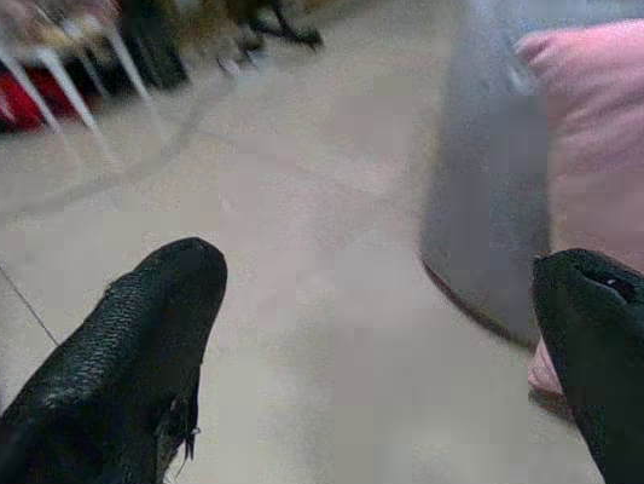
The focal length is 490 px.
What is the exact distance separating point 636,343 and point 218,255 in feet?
0.247

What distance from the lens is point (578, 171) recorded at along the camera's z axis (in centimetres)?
40.9

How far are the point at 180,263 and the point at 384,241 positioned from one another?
0.773 meters

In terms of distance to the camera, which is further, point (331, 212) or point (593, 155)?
point (331, 212)

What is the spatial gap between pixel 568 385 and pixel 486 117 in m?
0.500

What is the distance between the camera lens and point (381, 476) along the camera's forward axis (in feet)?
1.881

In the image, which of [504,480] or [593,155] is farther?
[504,480]

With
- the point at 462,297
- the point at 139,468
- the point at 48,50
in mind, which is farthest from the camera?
the point at 48,50

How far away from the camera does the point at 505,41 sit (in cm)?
52.5

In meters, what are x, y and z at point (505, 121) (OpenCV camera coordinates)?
(0.197, -0.129, 0.519)

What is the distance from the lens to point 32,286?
976 mm

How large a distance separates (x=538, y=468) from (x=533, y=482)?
1.6 cm

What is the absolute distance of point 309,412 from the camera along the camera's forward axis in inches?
25.66

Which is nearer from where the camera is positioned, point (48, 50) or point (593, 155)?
point (593, 155)

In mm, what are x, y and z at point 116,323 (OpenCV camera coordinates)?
(-28, 11, 69)

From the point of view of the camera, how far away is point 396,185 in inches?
37.23

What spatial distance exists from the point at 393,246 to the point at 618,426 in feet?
2.519

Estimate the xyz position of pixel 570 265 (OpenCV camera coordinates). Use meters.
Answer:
(0.044, 0.004, 0.086)

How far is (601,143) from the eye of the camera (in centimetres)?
38.0

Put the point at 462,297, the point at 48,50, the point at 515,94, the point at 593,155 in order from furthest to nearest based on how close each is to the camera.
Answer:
the point at 48,50 > the point at 462,297 > the point at 515,94 > the point at 593,155

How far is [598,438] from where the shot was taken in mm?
79

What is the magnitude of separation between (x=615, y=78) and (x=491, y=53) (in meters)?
0.213

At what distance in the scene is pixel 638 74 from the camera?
1.119ft
